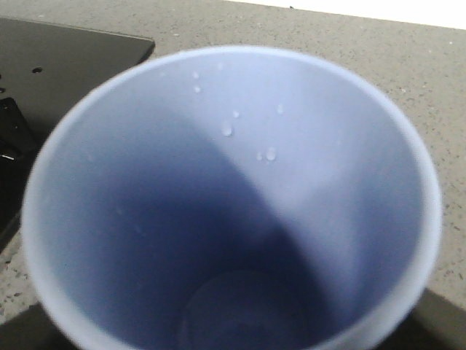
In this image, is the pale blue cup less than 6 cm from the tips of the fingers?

Yes

